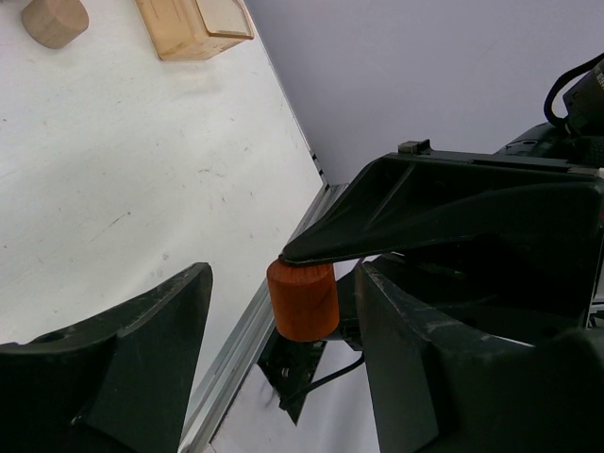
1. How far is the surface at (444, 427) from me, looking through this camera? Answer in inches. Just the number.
2.5
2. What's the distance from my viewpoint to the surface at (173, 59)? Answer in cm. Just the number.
36.1
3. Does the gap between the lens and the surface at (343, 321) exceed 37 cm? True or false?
False.
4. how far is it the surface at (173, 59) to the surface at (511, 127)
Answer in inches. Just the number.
18.7
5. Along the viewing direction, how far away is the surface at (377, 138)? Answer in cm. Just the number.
61.2
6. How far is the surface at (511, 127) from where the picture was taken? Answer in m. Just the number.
0.540
